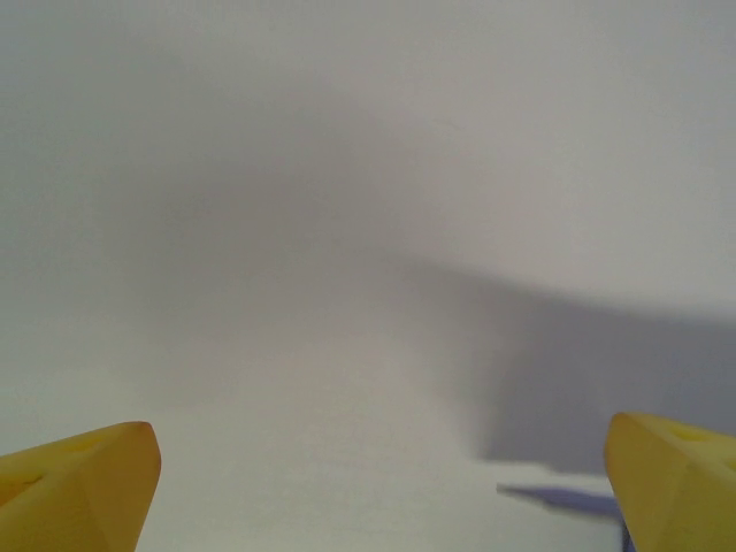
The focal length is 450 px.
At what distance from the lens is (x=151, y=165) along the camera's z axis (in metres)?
0.17

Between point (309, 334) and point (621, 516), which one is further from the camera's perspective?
point (621, 516)

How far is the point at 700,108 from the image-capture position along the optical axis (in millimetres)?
311

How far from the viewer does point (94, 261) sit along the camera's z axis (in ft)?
0.53

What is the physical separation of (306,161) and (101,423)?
0.421 feet

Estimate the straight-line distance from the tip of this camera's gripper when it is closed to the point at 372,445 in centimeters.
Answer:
10.1

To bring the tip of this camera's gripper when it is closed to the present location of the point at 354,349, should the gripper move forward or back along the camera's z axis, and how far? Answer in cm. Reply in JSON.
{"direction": "forward", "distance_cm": 9.9}

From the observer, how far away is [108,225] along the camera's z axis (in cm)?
16.6

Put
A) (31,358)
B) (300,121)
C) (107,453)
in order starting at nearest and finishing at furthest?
(107,453)
(31,358)
(300,121)

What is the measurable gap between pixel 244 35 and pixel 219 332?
13.1 cm

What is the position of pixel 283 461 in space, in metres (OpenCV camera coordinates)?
(-0.031, 0.072, 0.174)

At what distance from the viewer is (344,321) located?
0.630 ft

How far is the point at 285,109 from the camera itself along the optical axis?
7.82 inches

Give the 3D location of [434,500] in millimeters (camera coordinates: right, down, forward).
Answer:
(30, 97, 193)

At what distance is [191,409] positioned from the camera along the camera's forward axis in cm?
16.5

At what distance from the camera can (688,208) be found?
0.29 m

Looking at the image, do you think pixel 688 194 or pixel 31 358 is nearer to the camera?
pixel 31 358

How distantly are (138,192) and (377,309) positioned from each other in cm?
10.7

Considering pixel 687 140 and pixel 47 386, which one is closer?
pixel 47 386

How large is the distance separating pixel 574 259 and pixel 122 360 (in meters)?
0.22

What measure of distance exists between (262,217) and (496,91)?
149mm

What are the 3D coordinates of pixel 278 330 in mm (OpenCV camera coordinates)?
(-35, 22, 182)

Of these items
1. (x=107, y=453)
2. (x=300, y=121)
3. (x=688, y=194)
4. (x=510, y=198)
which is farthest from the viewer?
(x=688, y=194)

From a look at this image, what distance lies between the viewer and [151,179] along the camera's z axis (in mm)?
174

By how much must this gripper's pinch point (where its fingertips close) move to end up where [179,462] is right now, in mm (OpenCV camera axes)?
(-68, 33, 68)

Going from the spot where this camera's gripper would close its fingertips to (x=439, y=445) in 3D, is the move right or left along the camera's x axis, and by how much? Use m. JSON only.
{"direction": "right", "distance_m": 0.031}

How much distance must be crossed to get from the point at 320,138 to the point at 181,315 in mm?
97
